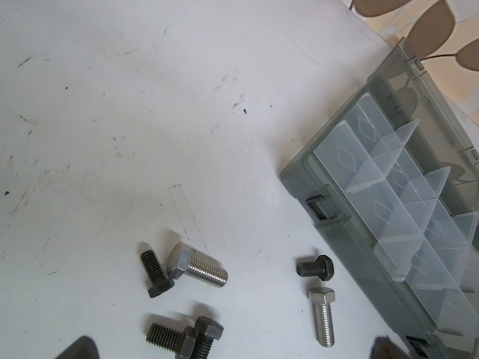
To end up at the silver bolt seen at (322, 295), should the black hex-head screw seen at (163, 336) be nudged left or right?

Right.

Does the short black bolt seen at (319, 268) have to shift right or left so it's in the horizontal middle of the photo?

Left.

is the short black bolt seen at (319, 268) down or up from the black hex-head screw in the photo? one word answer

Up.

